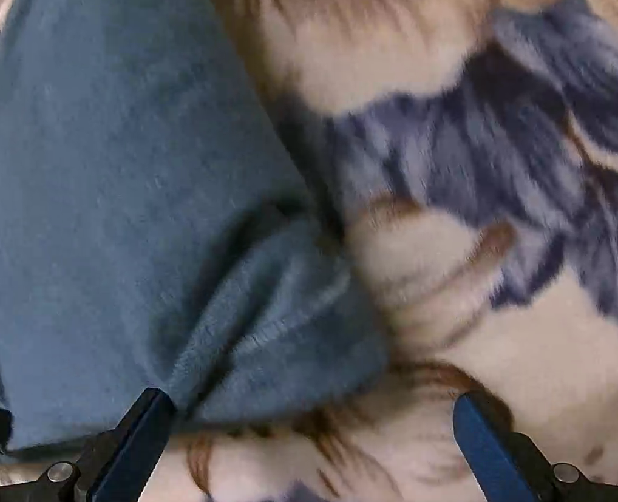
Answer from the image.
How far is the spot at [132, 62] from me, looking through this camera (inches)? 4.2 inches
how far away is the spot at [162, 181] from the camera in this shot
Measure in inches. 4.3 inches
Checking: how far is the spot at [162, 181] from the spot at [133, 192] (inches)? 0.5 inches
